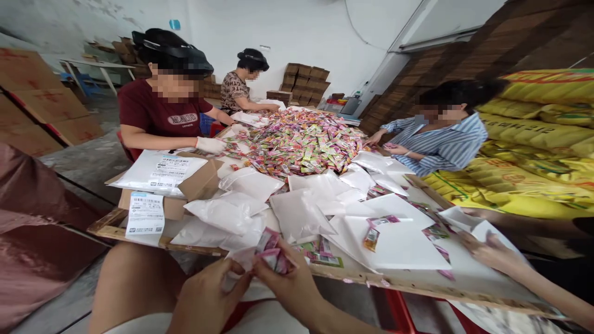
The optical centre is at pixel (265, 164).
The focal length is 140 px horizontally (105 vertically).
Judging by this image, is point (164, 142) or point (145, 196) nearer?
point (145, 196)

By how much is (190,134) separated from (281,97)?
5.182 ft

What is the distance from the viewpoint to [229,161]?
2.333 ft

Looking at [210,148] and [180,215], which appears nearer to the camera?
[180,215]

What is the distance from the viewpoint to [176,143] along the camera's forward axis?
2.011 feet

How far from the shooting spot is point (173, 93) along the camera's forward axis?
56.5 centimetres

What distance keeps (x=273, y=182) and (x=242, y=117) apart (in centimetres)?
88.0

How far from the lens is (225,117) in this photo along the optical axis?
89.8cm

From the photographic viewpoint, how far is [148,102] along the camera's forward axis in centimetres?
59.5

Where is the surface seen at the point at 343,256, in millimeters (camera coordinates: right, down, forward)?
(215, 336, 398)

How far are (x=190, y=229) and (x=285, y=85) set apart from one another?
4.623m

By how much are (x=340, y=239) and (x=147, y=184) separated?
57.3 centimetres

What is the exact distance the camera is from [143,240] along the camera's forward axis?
347 mm

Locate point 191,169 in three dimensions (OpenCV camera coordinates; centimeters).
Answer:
(-20.6, 1.8, 40.1)

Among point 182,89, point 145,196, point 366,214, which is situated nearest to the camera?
point 145,196

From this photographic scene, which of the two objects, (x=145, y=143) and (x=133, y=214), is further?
(x=145, y=143)

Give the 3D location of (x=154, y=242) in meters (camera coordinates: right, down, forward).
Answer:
(-0.265, 0.248, 0.346)

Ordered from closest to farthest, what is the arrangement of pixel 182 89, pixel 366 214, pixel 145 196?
1. pixel 145 196
2. pixel 366 214
3. pixel 182 89

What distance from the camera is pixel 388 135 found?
6.912ft

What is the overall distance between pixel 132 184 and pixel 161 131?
491 millimetres

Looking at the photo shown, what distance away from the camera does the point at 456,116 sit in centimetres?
82.5

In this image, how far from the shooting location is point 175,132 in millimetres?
749

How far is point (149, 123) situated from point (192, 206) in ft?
1.959
